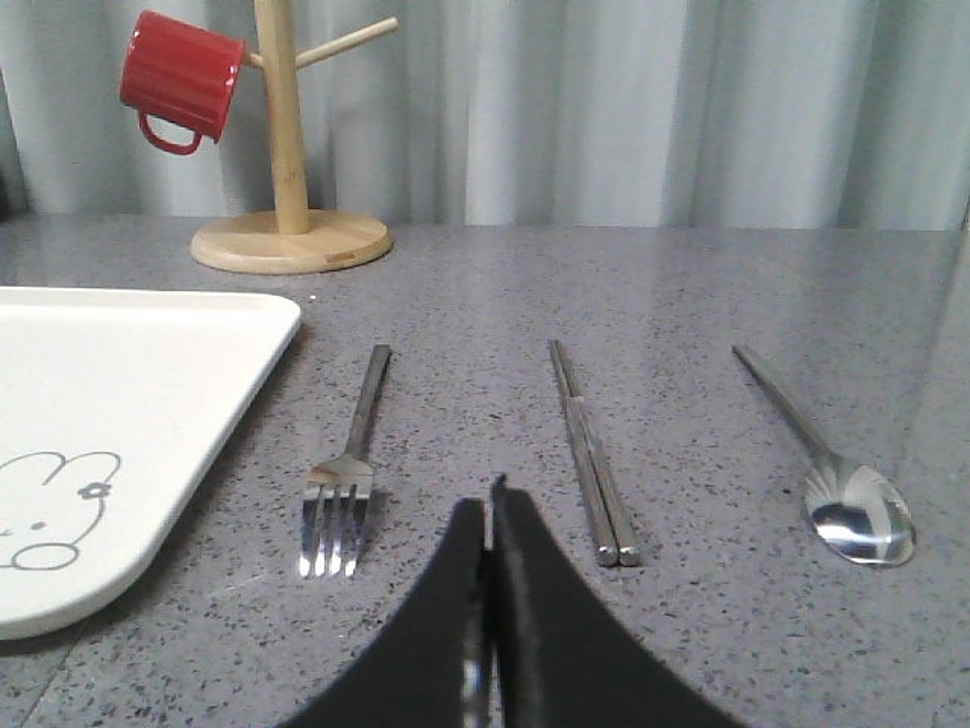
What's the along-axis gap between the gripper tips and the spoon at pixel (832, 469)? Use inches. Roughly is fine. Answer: About 7in.
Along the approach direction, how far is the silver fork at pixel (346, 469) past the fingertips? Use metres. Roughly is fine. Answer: About 0.15m.
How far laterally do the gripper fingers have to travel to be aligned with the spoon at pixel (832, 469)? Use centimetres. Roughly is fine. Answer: 14cm to the right.
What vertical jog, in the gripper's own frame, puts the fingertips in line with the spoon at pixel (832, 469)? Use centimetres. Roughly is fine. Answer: 8cm down.
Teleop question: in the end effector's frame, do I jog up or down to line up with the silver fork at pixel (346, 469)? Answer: Down.
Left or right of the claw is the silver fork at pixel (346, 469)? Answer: Left.
